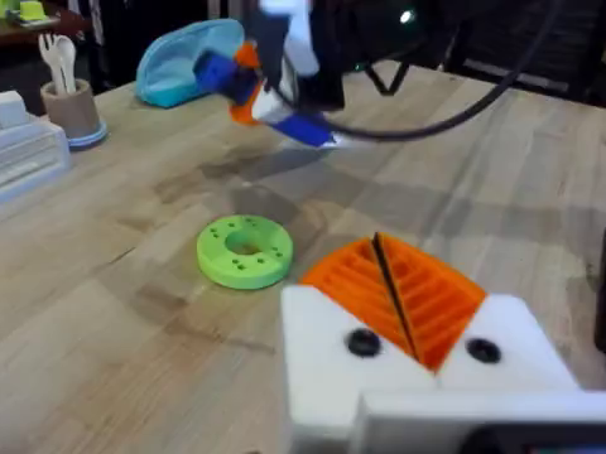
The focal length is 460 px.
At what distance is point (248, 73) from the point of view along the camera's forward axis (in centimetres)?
46.1

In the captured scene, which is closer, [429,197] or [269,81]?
[269,81]

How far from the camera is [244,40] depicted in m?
0.76

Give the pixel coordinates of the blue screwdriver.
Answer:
[275, 102]

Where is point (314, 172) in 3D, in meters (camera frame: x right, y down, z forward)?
(0.014, -0.067, 0.568)

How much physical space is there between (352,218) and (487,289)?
0.15 m

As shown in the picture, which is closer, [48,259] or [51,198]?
[48,259]

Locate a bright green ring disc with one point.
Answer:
(245, 247)

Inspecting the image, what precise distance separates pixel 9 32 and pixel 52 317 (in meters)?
1.27

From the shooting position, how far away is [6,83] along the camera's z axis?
8.799 feet

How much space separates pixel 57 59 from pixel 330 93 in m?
0.36

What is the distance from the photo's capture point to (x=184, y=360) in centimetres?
33.2

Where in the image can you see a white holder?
(515, 347)

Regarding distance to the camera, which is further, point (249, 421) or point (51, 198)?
point (51, 198)

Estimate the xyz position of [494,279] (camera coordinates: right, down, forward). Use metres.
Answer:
(0.176, 0.049, 0.444)

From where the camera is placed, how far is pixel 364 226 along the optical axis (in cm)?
48.9

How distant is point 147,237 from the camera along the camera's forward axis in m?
0.44

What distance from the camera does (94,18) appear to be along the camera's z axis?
7.928 ft

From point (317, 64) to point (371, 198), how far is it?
0.604ft

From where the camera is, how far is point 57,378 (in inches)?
12.09
